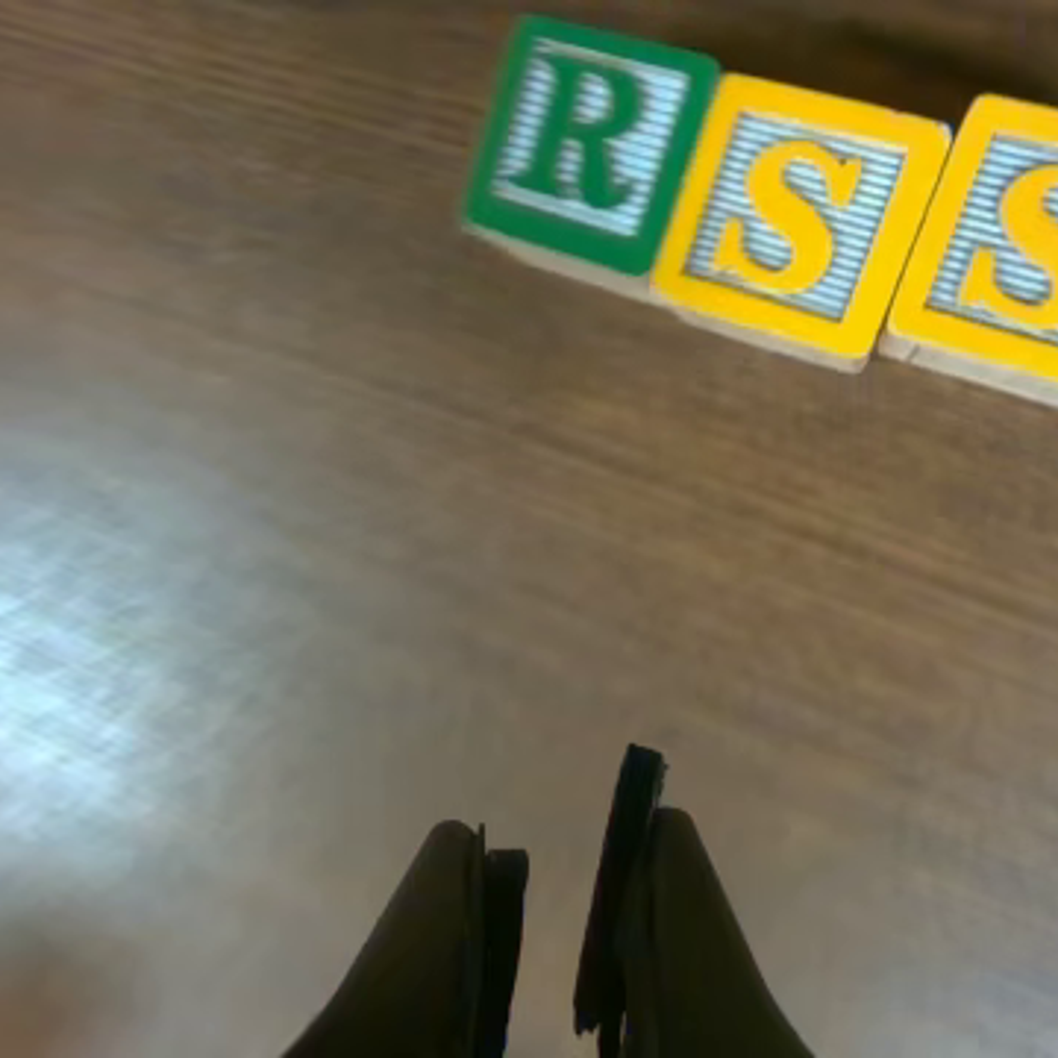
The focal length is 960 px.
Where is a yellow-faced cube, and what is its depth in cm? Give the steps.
Pixel: (806, 195)
Edges: (754, 343), (839, 99)
Apparent size = sqrt((839 - 754)^2 + (343 - 99)^2) = 258 px
Actual size ≈ 3.2 cm
Depth = focal length * actual size / apparent size = 960 * 3.2 / 258 = 11.9 cm
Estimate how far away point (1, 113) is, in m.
0.20
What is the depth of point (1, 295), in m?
0.21
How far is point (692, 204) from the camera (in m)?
0.13
